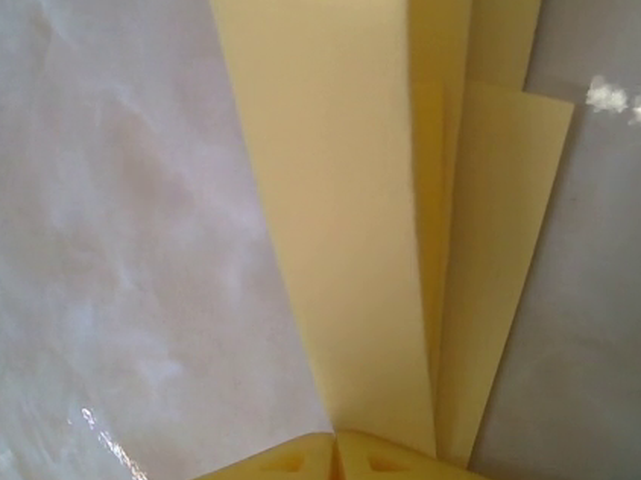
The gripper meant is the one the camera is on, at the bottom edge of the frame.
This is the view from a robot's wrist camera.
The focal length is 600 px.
Input: Are the gripper and the yellow paper @ (339, 169) aligned to within 24mm? Return JSON.
Output: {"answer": false}
Input: Along the tool's pointing axis, how far past the tip is the yellow paper @ (339, 169)? (Unit: millimeters) Return JSON.
Output: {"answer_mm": 10}
